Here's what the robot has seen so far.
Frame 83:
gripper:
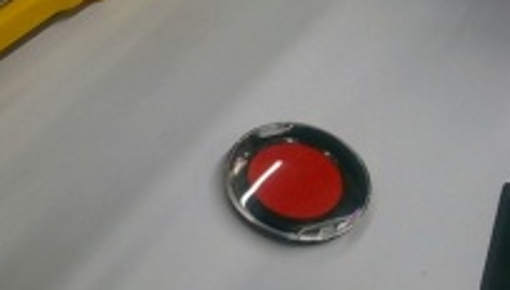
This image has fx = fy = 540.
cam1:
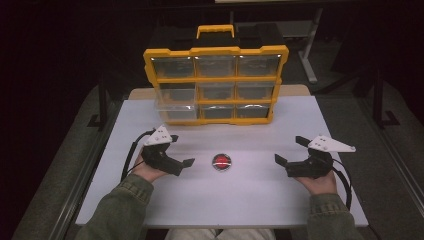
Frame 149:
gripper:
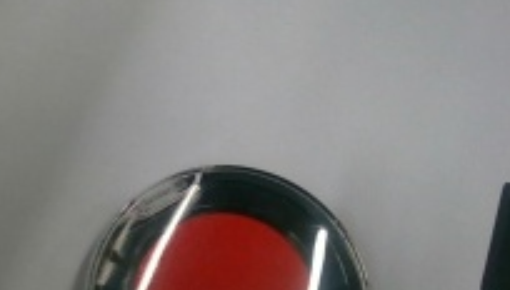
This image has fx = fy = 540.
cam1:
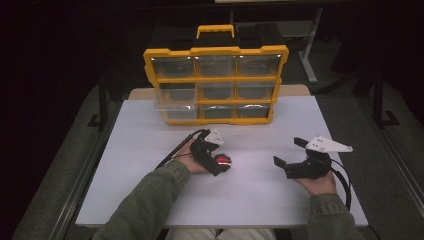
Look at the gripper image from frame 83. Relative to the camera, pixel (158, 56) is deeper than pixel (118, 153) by 47 mm.
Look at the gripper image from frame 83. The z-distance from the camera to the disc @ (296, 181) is 237 mm.
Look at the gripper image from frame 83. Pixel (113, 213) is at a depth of 225 mm.
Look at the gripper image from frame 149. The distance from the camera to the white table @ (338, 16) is 168 mm.
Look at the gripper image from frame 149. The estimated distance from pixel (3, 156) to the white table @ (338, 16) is 104 mm.
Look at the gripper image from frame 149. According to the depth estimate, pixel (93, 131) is 142 mm from the camera.
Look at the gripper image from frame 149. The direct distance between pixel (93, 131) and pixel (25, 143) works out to 18 mm.
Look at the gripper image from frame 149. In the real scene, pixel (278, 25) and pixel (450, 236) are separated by 74 mm, point to point.
